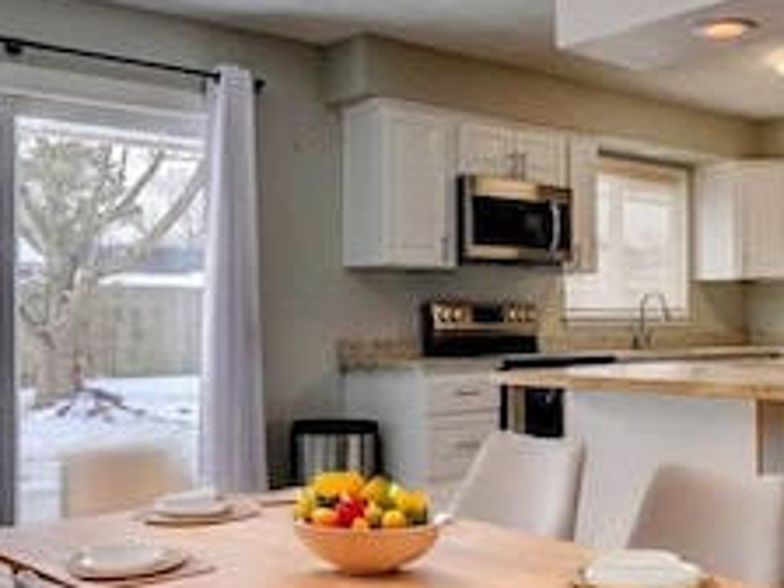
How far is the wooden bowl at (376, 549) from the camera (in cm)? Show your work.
Edge pixels: (293, 530), (441, 531)
Physical size ≈ 25.9 cm
Size in pixels = √((441 − 293)² + (531 − 530)²) = 148 px
Focal length ≈ 1040 px
Distance from the camera = focal length × physical size / size in pixels = 1040 × 25.9 / 148 = 182.0 cm
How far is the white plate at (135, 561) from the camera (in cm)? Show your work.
Edge pixels: (66, 565), (188, 557)
Physical size ≈ 22.3 cm
Size in pixels = √((188 − 66)² + (565 − 557)²) = 122 px
Distance from the camera = focal length × physical size / size in pixels = 1040 × 22.3 / 122 = 190.1 cm
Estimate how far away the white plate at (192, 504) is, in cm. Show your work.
Edge pixels: (150, 506), (233, 502)
Physical size ≈ 19.0 cm
Size in pixels = √((233 − 150)² + (506 − 502)²) = 83 px
Distance from the camera = focal length × physical size / size in pixels = 1040 × 19.0 / 83 = 238.1 cm
